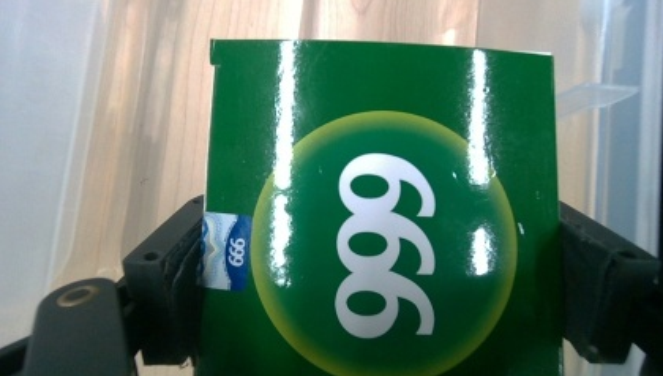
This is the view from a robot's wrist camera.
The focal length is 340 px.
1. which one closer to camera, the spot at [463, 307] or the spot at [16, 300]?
The spot at [463, 307]
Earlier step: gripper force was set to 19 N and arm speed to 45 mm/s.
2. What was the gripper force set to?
19 N
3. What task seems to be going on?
Gripping a green box
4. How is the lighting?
It is bright, with strong glossy reflections in places.
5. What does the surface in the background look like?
Light wood grain
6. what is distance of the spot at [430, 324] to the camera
0.070 meters
